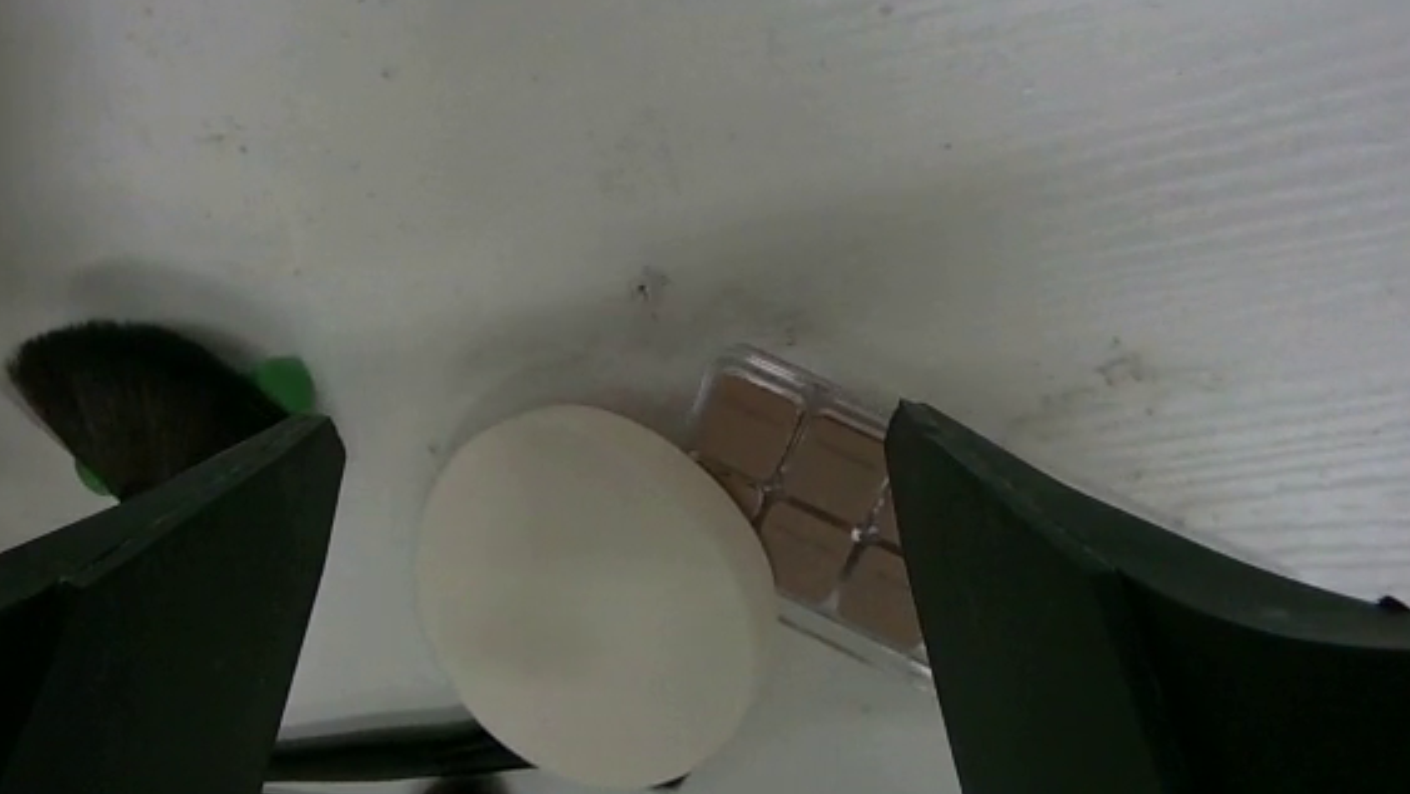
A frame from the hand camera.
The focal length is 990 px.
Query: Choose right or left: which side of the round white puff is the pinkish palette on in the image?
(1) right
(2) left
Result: 1
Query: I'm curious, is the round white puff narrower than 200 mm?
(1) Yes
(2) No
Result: 1
